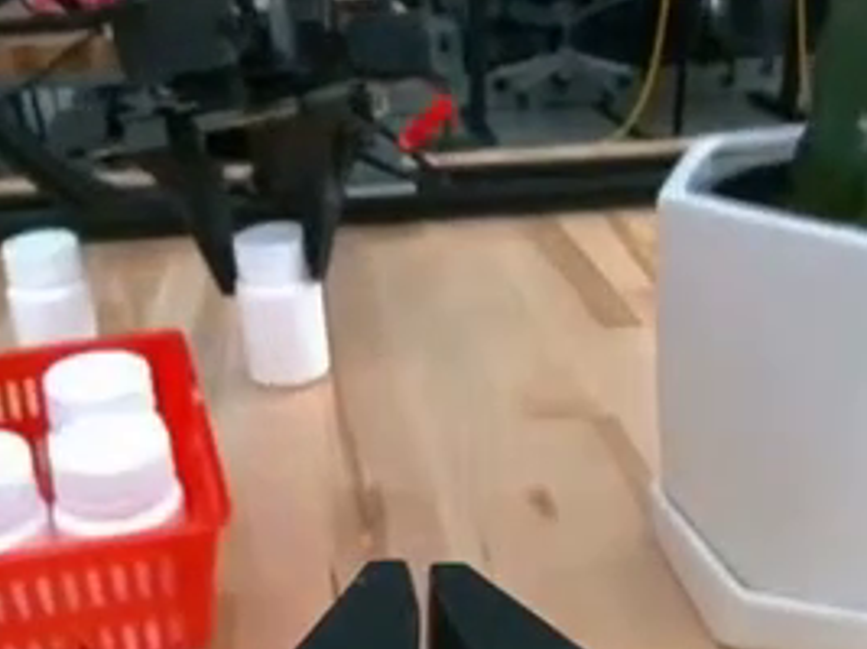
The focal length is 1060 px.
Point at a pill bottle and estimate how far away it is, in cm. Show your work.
Pixel: (40, 254)
Opposite edges: (6, 293), (86, 280)
Apparent span = sqrt((86 - 6)**2 + (293 - 280)**2) = 81 px
Real span ~ 3.8 cm
Distance = focal length * real span / apparent span = 1060 * 3.8 / 81 = 49.7 cm
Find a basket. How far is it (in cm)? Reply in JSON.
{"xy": [69, 608], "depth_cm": 31.6}
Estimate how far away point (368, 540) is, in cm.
39.3
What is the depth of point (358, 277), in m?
0.635
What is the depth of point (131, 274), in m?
0.661
